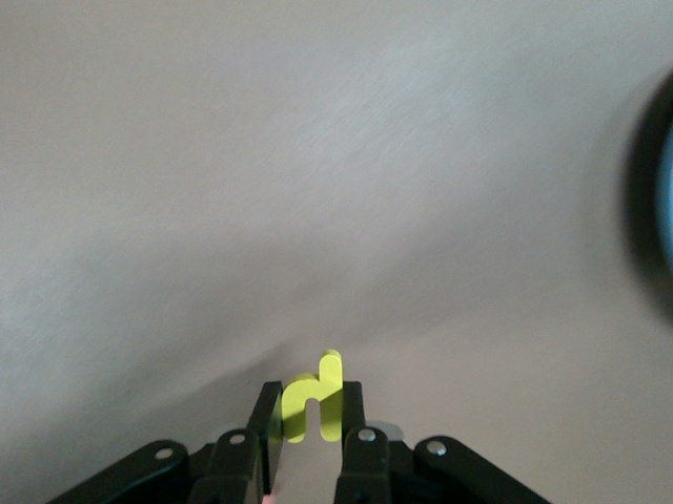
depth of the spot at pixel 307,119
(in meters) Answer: 0.202
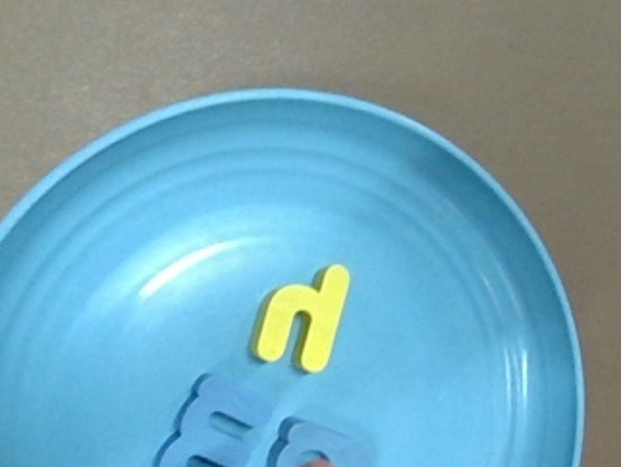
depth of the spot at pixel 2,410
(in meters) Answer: 0.198
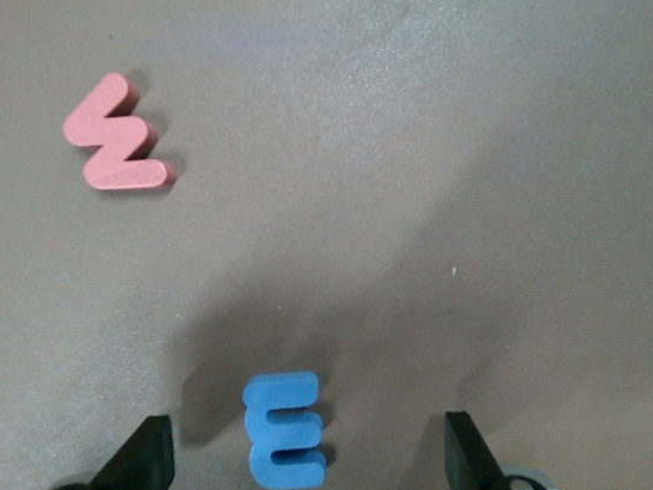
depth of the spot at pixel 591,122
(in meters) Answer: 0.143
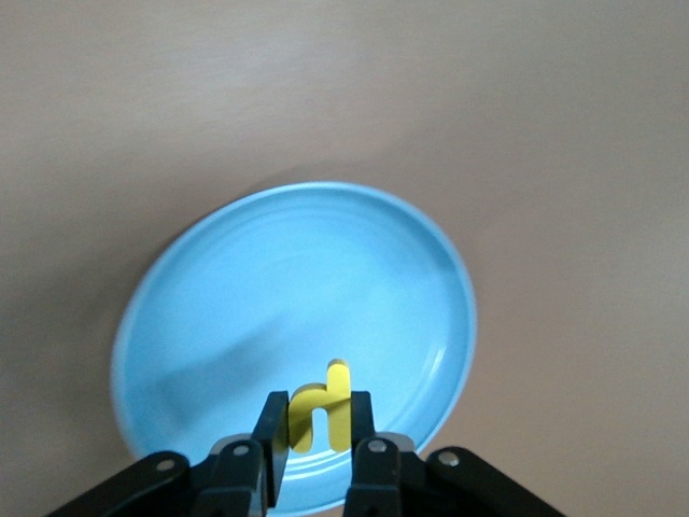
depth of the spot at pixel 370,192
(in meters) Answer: 0.208
